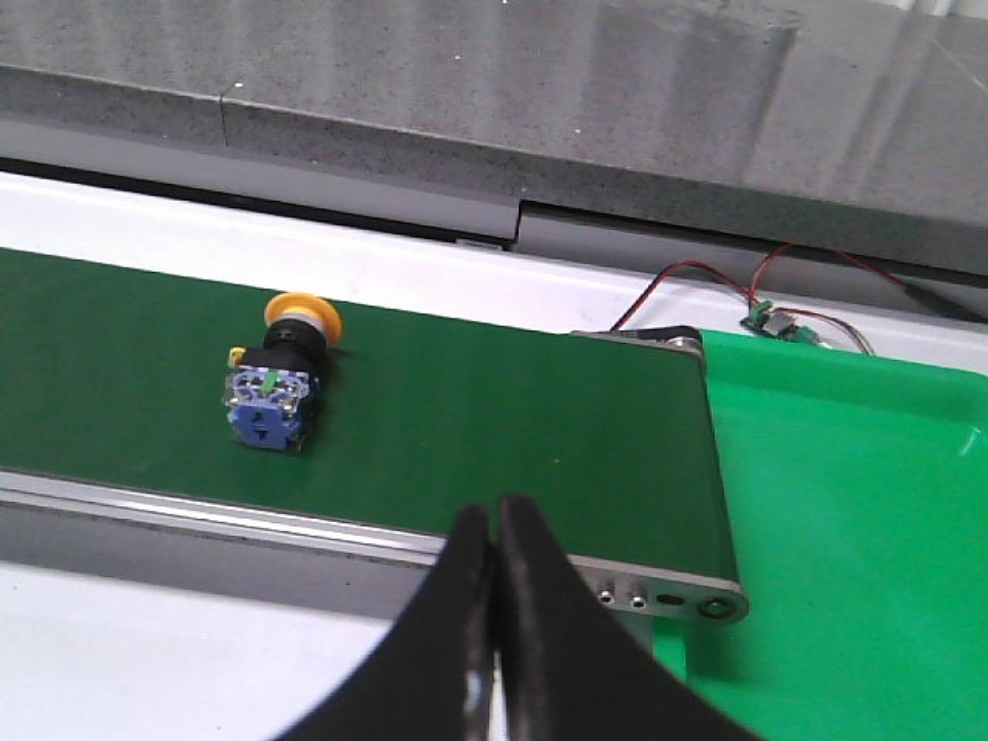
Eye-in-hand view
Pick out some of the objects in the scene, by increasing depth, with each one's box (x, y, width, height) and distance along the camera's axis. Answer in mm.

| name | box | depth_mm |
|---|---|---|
| green tray | [0, 252, 746, 367] | 369 |
| orange ring | [264, 292, 79, 52] | 385 |

